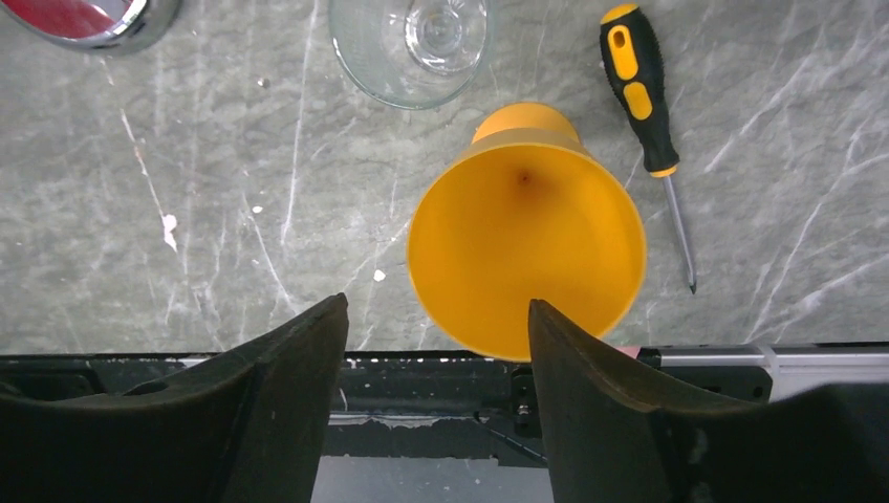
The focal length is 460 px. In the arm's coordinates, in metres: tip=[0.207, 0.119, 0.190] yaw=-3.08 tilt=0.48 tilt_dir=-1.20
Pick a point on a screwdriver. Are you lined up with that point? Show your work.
Screwdriver: at (631, 51)
Spot straight below the gripper: (452, 262)
Offset right in the image: about 0.080 m
Offset up in the image: about 0.076 m
Image right, in the arm's axes = (cos(yaw), sin(yaw)) = (cos(-3.08), sin(-3.08)) = (-0.998, -0.062)
Image up, in the arm's axes = (-sin(yaw), cos(yaw)) = (0.062, -0.998)
Move = offset right * image right + offset up * image up = 0.080 * (-0.998, -0.062) + 0.076 * (0.062, -0.998) = (-0.075, -0.081) m
Target = tip + move = (0.207, 0.119) + (-0.075, -0.081) = (0.132, 0.038) m
Distance to move = sqrt((-0.075)^2 + (-0.081)^2) = 0.110 m
Lined up (within 0.02 m)? 0.110 >= 0.02, so no
